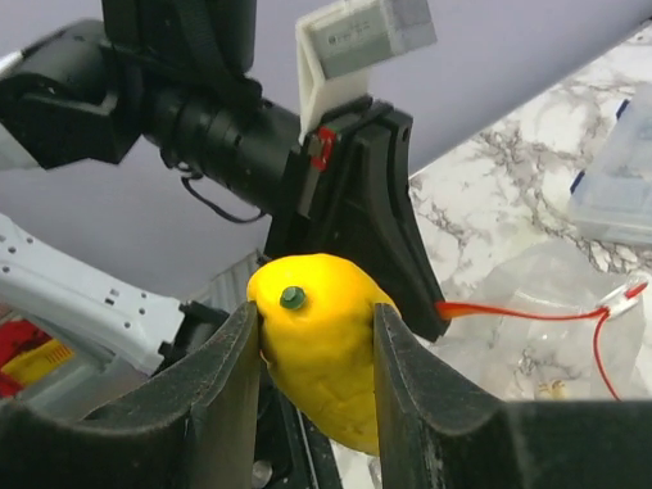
camera distance difference pixel [95, 289] vs pixel [327, 325] (cm): 32.2
measured depth of pixel [295, 300] (cm): 13.6
pixel [257, 308] depth (cm): 13.9
lens-to-pixel [126, 274] distance (cm): 77.1
camera depth of pixel [75, 280] (cm): 45.3
est. distance pixel [89, 211] to pixel [126, 274] (cm): 11.5
pixel [89, 211] camera distance (cm): 70.6
